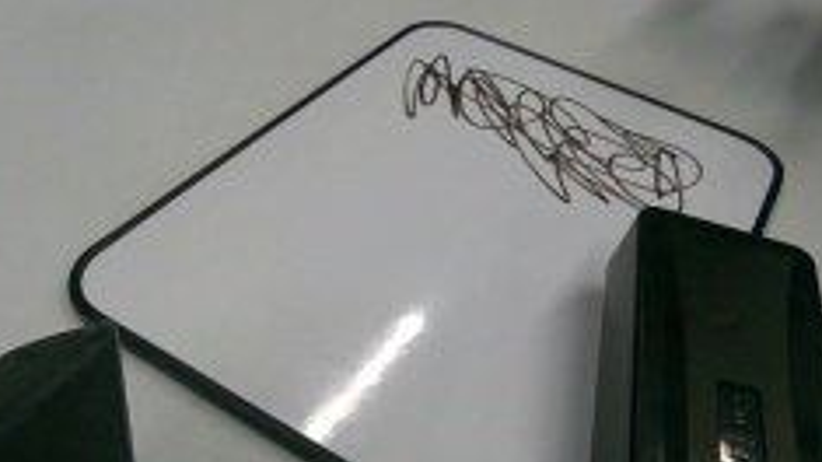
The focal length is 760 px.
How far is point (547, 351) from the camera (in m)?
0.208
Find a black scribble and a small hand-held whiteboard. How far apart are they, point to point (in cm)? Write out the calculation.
Black scribble: pixel (582, 152), depth ~ 27.5 cm
Small hand-held whiteboard: pixel (355, 281), depth ~ 21.8 cm
Gap in the image plane ~ 9.1 cm
Depth gap = 27.5 - 21.8 = 5.7 cm
Straight-line distance = sqrt(gap in the image plane**2 + depth gap**2) = sqrt(9.1**2 + 5.7**2) = 10.7 cm
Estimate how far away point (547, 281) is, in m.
0.227
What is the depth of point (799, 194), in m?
0.279
